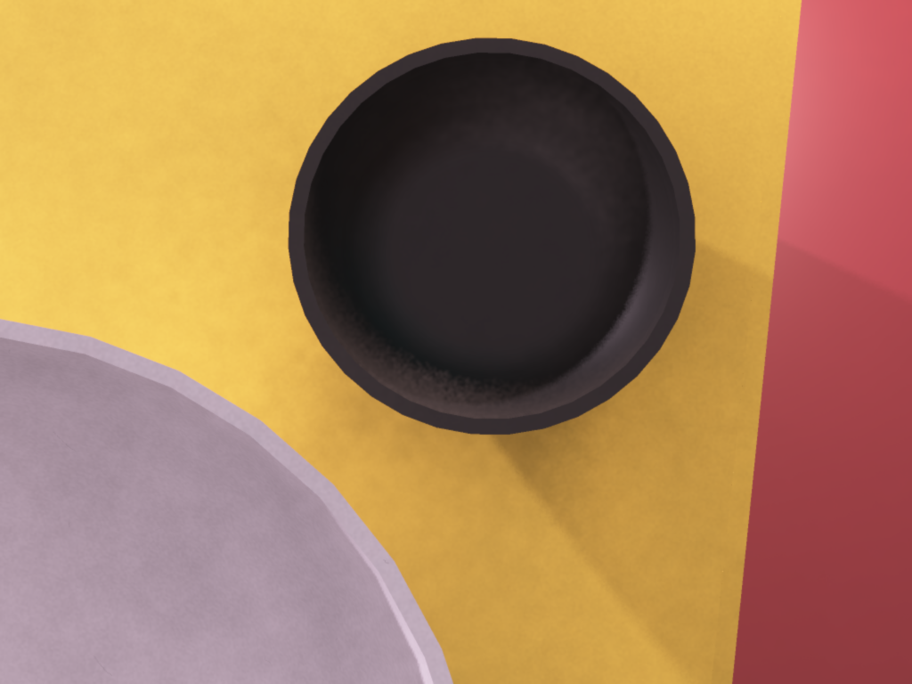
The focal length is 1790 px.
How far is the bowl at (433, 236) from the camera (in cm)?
33.9
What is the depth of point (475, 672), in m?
0.347
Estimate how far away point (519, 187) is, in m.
0.359
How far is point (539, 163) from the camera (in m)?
0.360
